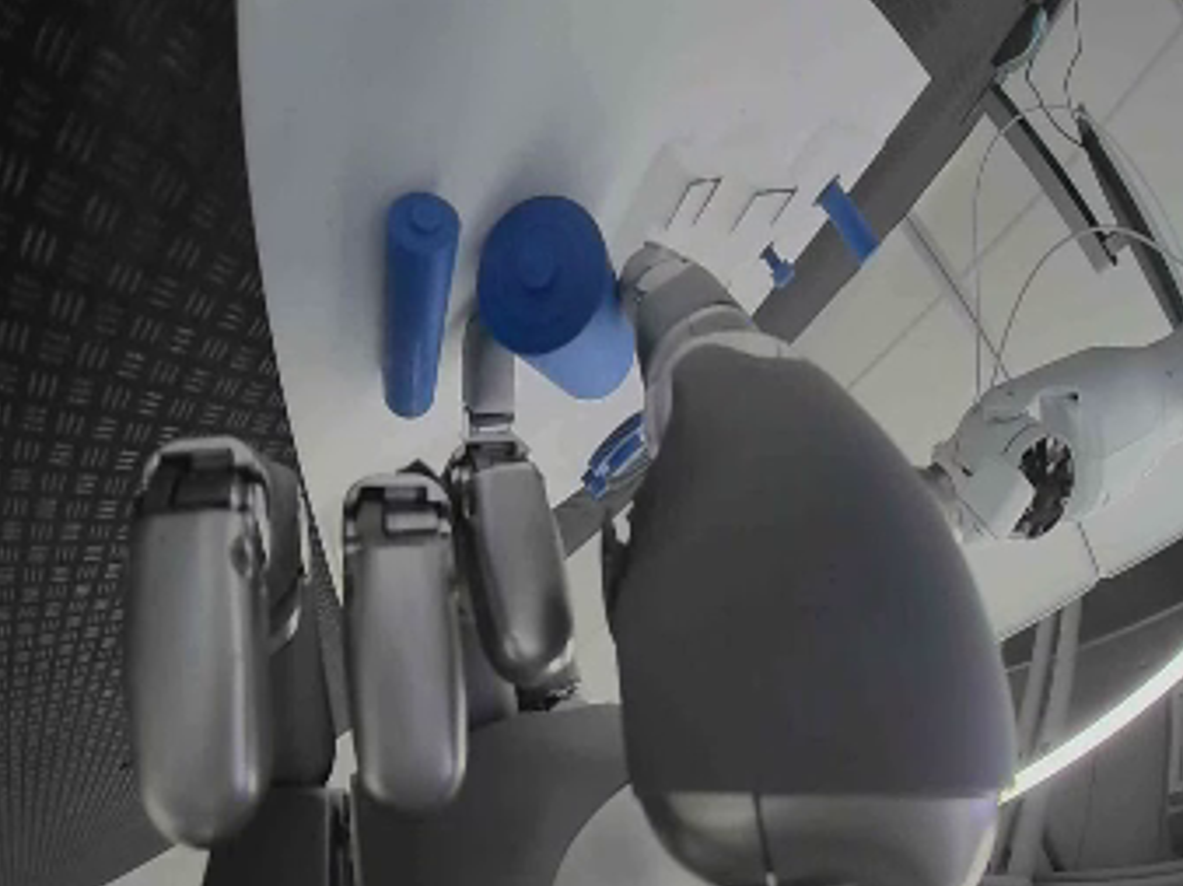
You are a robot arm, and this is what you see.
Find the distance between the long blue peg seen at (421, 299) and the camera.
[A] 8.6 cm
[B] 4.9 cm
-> A
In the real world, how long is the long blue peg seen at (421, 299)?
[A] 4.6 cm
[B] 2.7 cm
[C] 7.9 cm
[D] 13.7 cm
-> A
